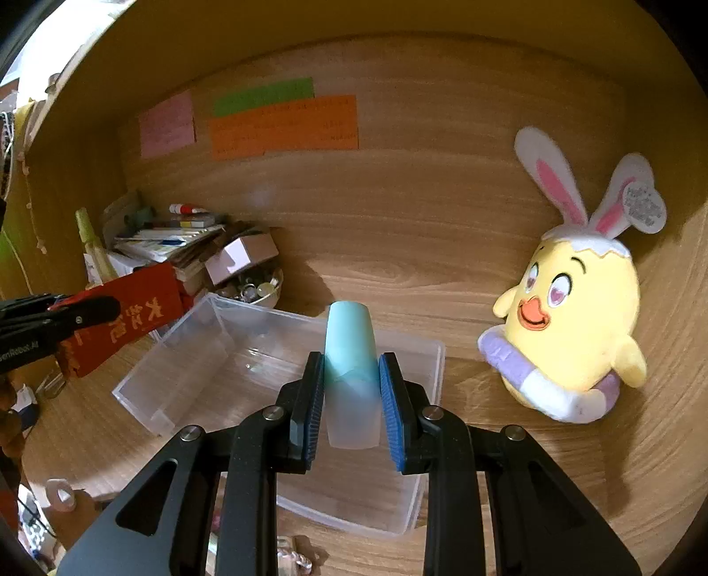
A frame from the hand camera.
Question: Give me the depth of the bin seen at x=436, y=355. [meters] Number only.
Answer: 0.22

Question: Range to pixel x=207, y=357, in meters? Number only.
Answer: 0.28

Question: Give the depth of pixel x=493, y=192 relative to the camera. [meters] Number only.
Answer: 0.25

Question: Give me the range from the camera to the mint tube seen at x=352, y=355. [meters] Number only.
Answer: 0.11

Question: what's the real distance the wood desk seen at x=398, y=275 to the mint tube seen at x=352, y=355
[meters] Number only.
Answer: 0.24

Question: How far back from the lens is the wood desk seen at x=398, y=275, in meters? Number only.
Answer: 0.34

Question: Quick check: how far is pixel x=493, y=192 from the bin seen at x=436, y=355, in meters? Number only.
Answer: 0.18

Question: How far is pixel x=440, y=351 from me, looking through this camera, in meters? Number only.
Answer: 0.21

